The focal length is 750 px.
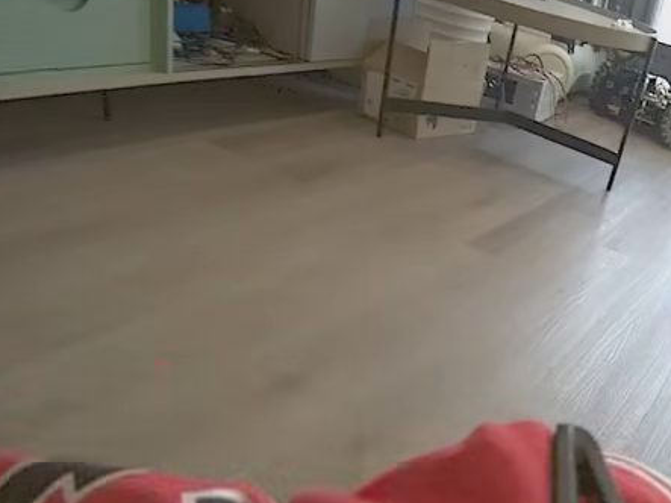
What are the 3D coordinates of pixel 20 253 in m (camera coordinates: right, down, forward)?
(-0.510, 0.012, 1.449)

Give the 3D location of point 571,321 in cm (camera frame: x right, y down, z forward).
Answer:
(46.6, 14.0, 146.0)

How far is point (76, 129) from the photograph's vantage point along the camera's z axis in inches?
82.08

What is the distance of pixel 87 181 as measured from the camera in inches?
70.61

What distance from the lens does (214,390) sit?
3.693 ft

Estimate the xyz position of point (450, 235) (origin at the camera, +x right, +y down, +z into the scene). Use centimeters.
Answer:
(26.6, -3.7, 178.3)

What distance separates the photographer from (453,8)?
2.433m

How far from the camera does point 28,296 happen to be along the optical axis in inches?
52.04

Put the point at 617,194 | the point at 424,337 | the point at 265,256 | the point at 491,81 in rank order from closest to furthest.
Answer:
1. the point at 424,337
2. the point at 265,256
3. the point at 617,194
4. the point at 491,81

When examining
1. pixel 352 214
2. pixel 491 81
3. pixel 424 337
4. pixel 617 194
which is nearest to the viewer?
pixel 424 337

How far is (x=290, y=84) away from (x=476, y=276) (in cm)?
151.1

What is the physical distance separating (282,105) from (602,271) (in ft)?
4.219

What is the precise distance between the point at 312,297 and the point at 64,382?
0.444 m

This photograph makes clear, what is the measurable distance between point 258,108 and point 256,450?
1661 millimetres

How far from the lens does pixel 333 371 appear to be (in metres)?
1.200

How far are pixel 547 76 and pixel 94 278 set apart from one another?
85.48 inches

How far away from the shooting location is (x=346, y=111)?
8.787 ft

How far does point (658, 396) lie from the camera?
1223mm

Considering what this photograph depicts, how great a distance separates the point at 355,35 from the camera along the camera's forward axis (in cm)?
247.4

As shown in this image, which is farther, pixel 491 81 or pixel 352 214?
pixel 491 81

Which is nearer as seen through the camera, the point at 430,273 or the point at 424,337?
the point at 424,337

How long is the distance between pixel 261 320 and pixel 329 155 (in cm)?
96.0
